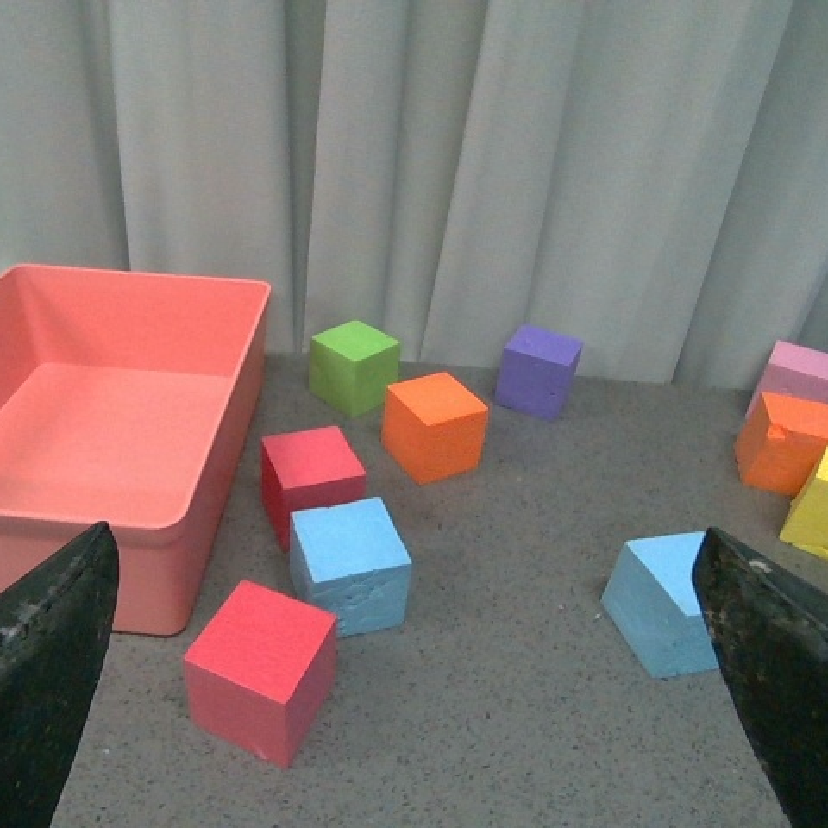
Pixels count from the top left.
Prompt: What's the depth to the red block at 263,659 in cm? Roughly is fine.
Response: 34

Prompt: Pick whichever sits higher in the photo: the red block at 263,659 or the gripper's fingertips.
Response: The gripper's fingertips.

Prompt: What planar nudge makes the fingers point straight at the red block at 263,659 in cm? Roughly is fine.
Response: left: 5 and down: 20

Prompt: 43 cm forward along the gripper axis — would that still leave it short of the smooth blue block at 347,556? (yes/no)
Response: No.

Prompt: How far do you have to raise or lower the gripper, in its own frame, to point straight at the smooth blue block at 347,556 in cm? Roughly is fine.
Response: down: 20

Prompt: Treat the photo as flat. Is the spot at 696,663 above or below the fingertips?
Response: Below.

